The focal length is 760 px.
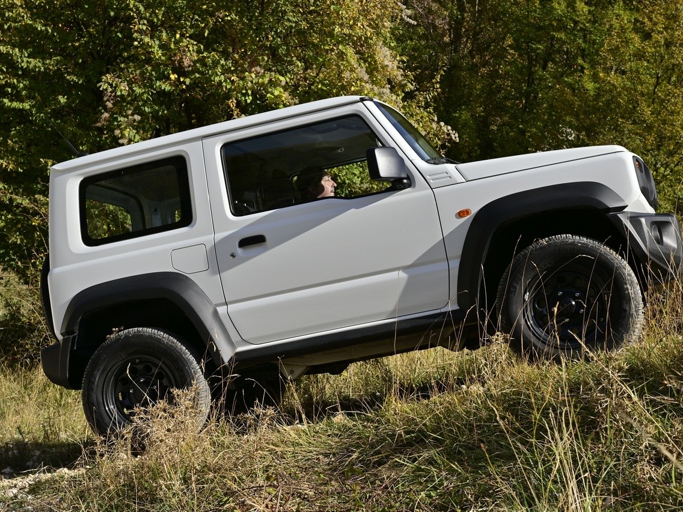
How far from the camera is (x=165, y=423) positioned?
4025mm

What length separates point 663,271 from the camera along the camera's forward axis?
13.8ft

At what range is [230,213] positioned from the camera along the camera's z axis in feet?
15.6

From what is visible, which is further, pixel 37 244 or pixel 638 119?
pixel 638 119

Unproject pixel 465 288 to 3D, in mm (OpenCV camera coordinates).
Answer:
(709, 185, 4383)

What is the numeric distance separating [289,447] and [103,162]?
7.48ft

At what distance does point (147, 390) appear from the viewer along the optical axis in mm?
4819

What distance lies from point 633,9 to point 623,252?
2215cm

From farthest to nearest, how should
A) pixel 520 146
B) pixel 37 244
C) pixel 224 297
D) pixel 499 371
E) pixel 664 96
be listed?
pixel 520 146
pixel 664 96
pixel 37 244
pixel 224 297
pixel 499 371

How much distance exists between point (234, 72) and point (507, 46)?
17.8 meters

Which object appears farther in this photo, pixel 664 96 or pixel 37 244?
pixel 664 96

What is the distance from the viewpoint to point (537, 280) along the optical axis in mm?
4252

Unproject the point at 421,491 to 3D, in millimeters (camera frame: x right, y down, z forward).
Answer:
(341, 1008, 3270)

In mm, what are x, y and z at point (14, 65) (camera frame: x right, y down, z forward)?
(-4843, -2821, 11355)

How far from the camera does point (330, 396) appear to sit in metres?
6.18

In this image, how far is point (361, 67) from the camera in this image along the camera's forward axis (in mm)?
12694

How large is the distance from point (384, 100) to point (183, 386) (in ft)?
28.0

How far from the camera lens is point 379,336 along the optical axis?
4514 mm

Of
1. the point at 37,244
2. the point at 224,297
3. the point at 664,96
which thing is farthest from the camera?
the point at 664,96

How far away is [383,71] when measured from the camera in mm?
13160

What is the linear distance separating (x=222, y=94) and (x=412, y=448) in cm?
897

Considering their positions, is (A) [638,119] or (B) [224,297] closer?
(B) [224,297]

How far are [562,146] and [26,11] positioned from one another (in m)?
14.7
